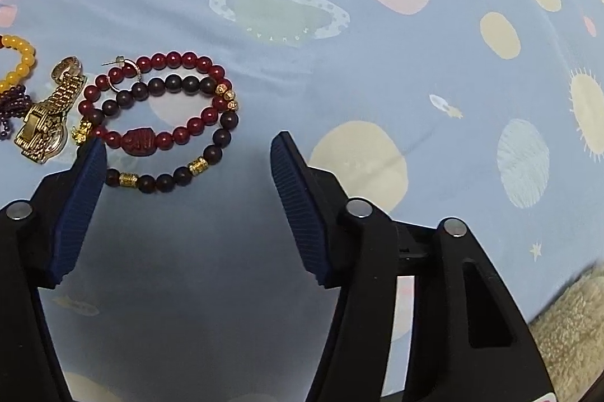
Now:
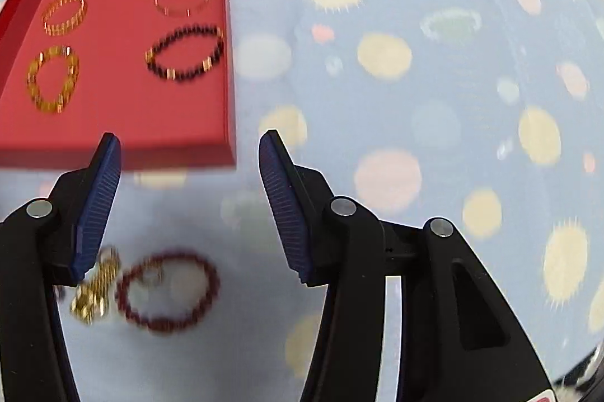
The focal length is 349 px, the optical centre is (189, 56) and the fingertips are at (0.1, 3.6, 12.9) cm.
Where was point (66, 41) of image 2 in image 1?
out of view
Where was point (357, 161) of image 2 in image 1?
out of view
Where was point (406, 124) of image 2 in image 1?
out of view
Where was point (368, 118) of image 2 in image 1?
out of view
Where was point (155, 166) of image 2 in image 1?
out of view
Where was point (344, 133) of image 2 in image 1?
out of view
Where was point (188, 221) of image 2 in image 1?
[173, 11]
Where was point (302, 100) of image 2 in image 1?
out of view
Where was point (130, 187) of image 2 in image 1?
out of view
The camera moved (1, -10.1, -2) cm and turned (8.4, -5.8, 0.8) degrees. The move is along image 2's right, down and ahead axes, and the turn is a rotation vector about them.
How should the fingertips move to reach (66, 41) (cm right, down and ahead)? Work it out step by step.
Match in image 1: out of view, so can't triangulate
Depth ≈ 35.0 cm
Right of the camera ≈ -12.9 cm
Down from the camera ≈ -1.7 cm
Offset = (right, down, depth) - fingertips = (-12.9, -1.7, 35.0) - (0.1, 3.6, 12.9) = (-13.0, -5.3, 22.1) cm
Between the fingers? no
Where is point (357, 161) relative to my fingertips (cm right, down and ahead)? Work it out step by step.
Match in image 1: out of view, so can't triangulate
Depth ≈ 20.4 cm
Right of the camera ≈ 11.1 cm
Down from the camera ≈ 7.0 cm
Offset = (right, down, depth) - fingertips = (11.1, 7.0, 20.4) - (0.1, 3.6, 12.9) = (11.0, 3.4, 7.5) cm
Between the fingers? no
